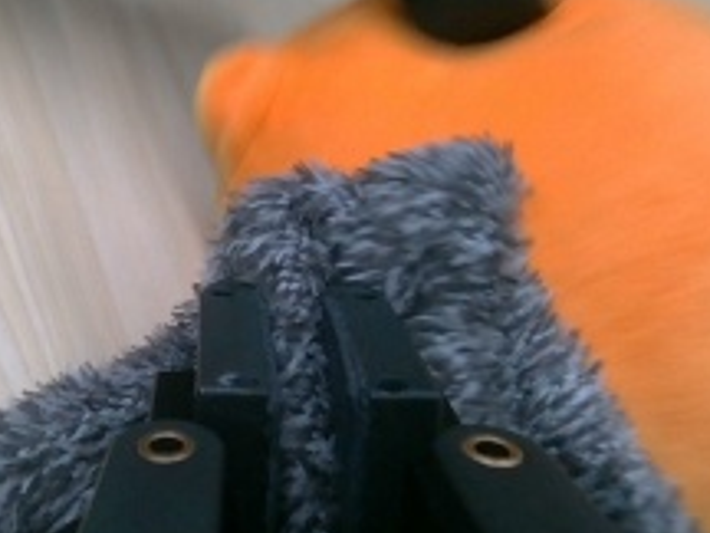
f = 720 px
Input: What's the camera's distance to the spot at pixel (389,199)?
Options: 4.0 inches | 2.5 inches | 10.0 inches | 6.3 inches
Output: 4.0 inches
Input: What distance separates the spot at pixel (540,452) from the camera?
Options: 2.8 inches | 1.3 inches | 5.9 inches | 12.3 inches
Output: 2.8 inches
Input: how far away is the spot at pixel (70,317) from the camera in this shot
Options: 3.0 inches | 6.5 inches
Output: 6.5 inches
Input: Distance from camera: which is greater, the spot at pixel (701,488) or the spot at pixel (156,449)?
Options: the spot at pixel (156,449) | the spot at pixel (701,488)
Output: the spot at pixel (701,488)
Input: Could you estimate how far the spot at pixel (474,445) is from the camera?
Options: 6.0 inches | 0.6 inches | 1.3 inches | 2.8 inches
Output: 2.8 inches
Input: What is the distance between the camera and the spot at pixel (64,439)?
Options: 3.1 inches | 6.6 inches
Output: 3.1 inches
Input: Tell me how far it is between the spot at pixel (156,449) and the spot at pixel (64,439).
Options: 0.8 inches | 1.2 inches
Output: 0.8 inches
